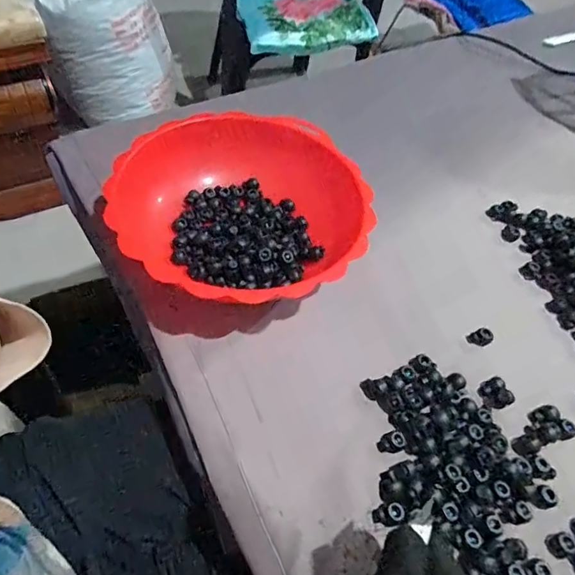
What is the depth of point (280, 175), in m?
0.429
